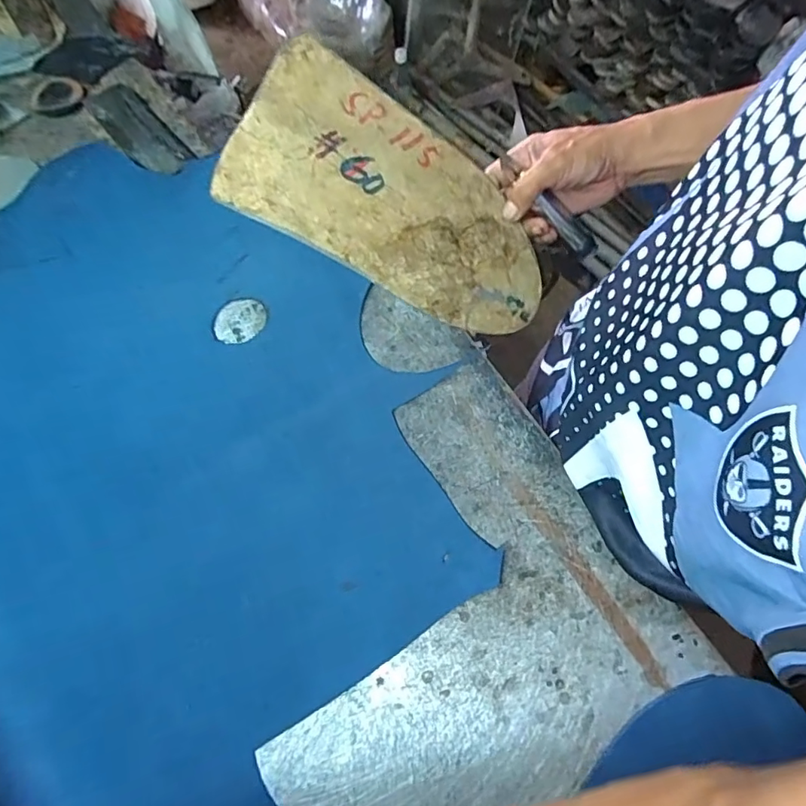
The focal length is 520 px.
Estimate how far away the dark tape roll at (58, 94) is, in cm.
60.2
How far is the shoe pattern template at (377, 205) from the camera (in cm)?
44.6
